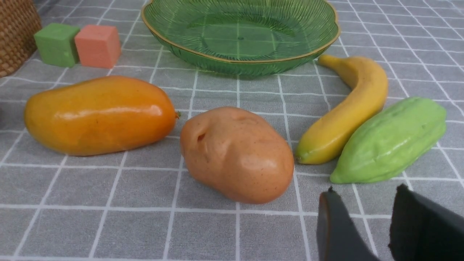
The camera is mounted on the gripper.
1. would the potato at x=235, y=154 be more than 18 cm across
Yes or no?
No.
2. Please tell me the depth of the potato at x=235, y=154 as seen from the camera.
21.8 cm.
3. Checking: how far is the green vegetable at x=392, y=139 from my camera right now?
25.8 cm.
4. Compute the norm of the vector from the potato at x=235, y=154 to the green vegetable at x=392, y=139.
12.9 cm.
